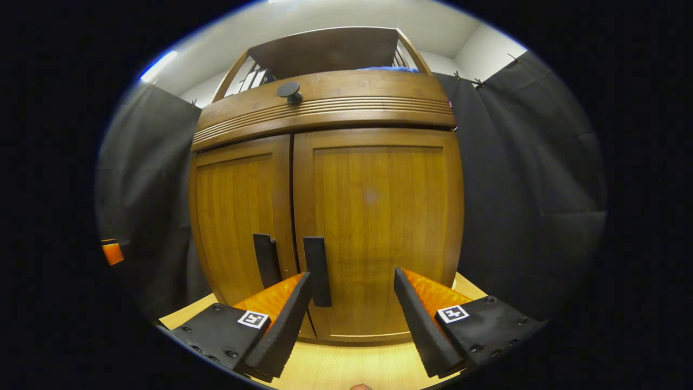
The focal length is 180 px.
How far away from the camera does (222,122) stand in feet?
0.879

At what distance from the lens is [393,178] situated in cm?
24.9

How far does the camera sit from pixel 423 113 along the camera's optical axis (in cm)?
23.6

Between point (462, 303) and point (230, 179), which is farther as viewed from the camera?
point (230, 179)

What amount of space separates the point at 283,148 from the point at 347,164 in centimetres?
11.2

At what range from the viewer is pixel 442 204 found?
244 millimetres

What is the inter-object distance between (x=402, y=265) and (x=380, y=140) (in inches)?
8.89

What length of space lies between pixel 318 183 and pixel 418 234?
17.9 centimetres

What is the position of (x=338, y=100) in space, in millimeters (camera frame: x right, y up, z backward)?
(-16, 191, -252)

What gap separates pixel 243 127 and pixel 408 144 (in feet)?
0.974

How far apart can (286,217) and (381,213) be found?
151mm

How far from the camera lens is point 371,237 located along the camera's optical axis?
10.07 inches

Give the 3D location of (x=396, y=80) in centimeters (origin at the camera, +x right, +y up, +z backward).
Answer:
(9.3, 25.5, -24.7)

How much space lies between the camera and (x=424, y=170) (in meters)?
0.244

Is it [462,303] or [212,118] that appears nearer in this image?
[462,303]

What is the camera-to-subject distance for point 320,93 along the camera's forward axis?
0.839 feet

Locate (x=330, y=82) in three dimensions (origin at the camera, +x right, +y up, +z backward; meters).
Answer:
(-0.032, 0.251, -0.257)

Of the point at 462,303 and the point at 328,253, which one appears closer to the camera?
the point at 462,303

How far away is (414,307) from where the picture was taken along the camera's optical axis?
0.083m

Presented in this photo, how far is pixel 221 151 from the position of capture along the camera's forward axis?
268 millimetres

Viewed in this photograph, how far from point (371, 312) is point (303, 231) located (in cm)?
21.8
